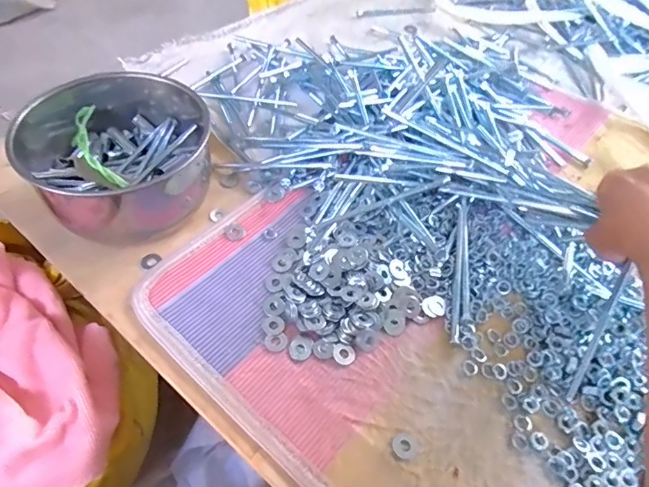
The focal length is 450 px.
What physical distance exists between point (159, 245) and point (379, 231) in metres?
0.212

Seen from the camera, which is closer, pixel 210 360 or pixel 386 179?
pixel 210 360

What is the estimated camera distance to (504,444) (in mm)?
346

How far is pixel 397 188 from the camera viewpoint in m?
0.476

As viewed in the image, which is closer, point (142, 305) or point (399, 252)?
point (142, 305)

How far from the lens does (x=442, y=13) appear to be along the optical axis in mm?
807

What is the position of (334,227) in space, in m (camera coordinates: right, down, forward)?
(0.010, -0.016, 0.451)

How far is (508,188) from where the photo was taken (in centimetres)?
47.3

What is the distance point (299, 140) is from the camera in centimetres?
50.5

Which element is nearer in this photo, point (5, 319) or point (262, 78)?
point (5, 319)

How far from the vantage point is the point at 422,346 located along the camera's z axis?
15.35 inches

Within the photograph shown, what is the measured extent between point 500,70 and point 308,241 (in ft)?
1.305

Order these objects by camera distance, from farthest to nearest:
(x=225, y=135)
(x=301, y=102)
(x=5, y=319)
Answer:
(x=301, y=102)
(x=225, y=135)
(x=5, y=319)

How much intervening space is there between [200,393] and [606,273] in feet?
1.295

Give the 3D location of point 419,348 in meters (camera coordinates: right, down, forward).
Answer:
(0.081, 0.090, 0.388)

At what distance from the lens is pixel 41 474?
363 millimetres

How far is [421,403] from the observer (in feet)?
1.178

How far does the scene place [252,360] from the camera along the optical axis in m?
0.366

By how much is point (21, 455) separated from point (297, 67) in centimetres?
52.2

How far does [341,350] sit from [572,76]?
594 mm

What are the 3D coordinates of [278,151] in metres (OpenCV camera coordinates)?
(-0.052, -0.105, 0.521)

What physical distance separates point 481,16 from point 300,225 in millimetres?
601

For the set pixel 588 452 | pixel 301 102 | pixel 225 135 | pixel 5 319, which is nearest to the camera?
pixel 588 452
